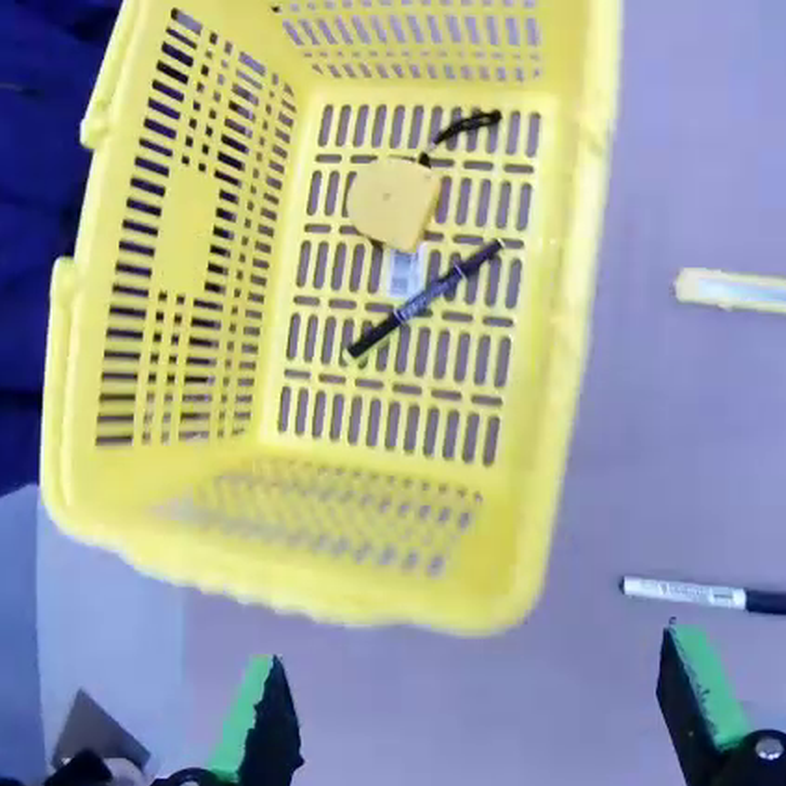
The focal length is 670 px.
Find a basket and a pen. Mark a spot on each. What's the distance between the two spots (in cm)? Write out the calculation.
Basket: at (255, 469), depth ≈ 43.4 cm
Pen: at (471, 264), depth ≈ 43.1 cm
Offset in the image plane ≈ 19.5 cm
Depth offset = 43.4 - 43.1 = 0.3 cm
Total distance = √(offset in the image plane² + depth offset²) = √(19.5² + 0.3²) = 19.5 cm
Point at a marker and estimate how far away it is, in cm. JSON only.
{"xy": [684, 593], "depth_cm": 43.0}
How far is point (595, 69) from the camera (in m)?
0.24
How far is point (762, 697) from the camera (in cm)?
42.6
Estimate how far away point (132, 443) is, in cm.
36.3
